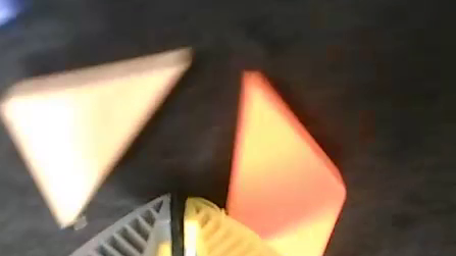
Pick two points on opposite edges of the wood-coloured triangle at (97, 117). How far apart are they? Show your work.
Actual span ≈ 2.6 cm
Opposite edges: (40, 77), (131, 142)
Span in the image = √((131 - 40)² + (142 - 77)²) = 112 px
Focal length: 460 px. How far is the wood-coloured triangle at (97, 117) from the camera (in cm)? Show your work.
Depth = focal length · actual span / span in the image = 460 · 2.6 / 112 = 10.7 cm
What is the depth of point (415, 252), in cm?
14.2
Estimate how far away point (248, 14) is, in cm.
10.0
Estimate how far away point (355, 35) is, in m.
0.103
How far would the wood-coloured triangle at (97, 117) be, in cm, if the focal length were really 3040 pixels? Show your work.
Depth = focal length · actual span / span in the image = 3040 · 2.6 / 112 = 70.6 cm
